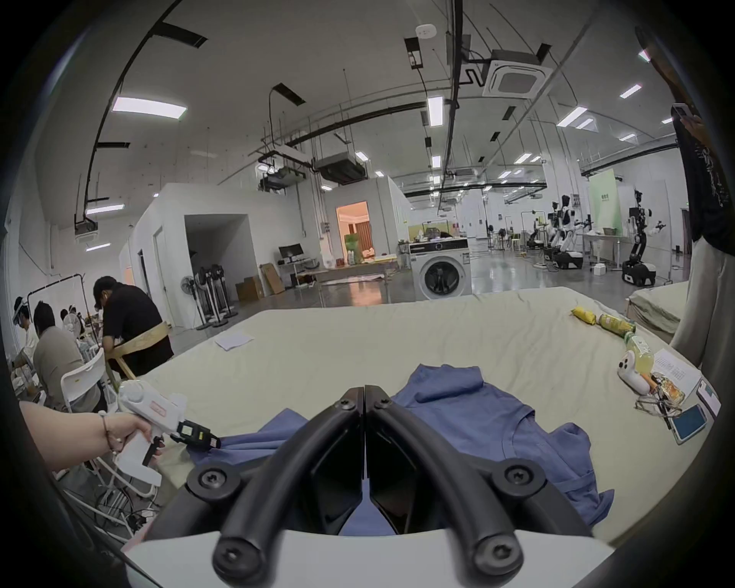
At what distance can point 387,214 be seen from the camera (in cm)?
671.9

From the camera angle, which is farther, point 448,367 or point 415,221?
point 415,221

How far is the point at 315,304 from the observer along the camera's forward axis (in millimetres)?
4047

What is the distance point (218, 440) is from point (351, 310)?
0.930 meters

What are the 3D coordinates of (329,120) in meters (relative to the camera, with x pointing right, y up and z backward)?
(-1.209, 5.479, -5.335)

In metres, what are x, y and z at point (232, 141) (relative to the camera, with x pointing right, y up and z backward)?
(-4.473, 5.070, -5.081)

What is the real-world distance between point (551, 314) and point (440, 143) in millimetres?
9960

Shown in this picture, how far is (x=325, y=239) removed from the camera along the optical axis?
280.72 inches

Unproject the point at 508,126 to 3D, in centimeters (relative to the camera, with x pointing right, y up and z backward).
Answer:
(563.5, 669.5, -572.8)

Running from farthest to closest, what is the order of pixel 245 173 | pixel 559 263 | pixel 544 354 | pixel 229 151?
pixel 245 173 → pixel 229 151 → pixel 559 263 → pixel 544 354

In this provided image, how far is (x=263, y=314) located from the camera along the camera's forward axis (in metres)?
1.359

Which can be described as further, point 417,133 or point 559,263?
point 417,133

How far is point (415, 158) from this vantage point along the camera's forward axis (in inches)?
314.35

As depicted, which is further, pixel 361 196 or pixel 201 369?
pixel 361 196

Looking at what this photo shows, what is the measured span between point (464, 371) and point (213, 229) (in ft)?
22.931

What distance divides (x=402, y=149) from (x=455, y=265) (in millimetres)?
8276

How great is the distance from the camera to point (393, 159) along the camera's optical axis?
813.9 cm

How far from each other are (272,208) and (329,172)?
2.004 m

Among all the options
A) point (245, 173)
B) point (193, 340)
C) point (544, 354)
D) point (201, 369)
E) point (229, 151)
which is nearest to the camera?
point (544, 354)

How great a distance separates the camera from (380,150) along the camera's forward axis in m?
7.985

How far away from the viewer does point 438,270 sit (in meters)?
2.157

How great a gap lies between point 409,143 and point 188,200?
824.9 cm

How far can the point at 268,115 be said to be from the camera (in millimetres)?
4472
